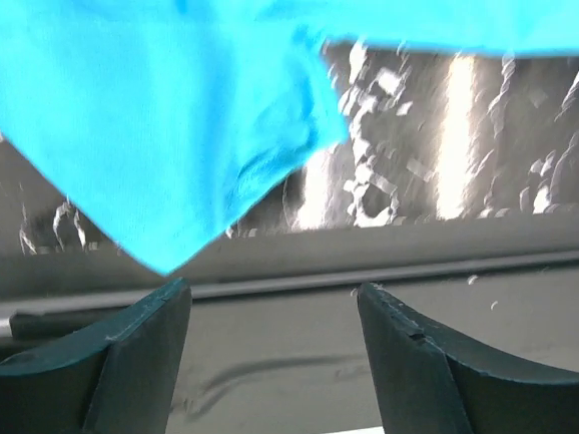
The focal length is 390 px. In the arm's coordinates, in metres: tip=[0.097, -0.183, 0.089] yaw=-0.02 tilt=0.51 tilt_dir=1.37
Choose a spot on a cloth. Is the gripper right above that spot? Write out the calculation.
Cloth: at (164, 112)
Where the gripper would land: (261, 227)
Offset right in the picture ≈ -0.048 m
Offset up in the picture ≈ 0.063 m
Picture right, in the arm's axes = (cos(yaw), sin(yaw)) = (cos(-0.02), sin(-0.02)) = (1.000, -0.020)
Picture up, in the arm's axes = (-sin(yaw), cos(yaw)) = (0.020, 1.000)
Move = offset right * picture right + offset up * picture up = -0.048 * (1.000, -0.020) + 0.063 * (0.020, 1.000) = (-0.047, 0.064) m
New position = tip + move = (0.097, -0.183) + (-0.047, 0.064) = (0.050, -0.119) m
Distance to move = sqrt((-0.047)^2 + 0.064^2) = 0.079 m
Lined up (within 0.02 m)? 0.079 >= 0.02, so no
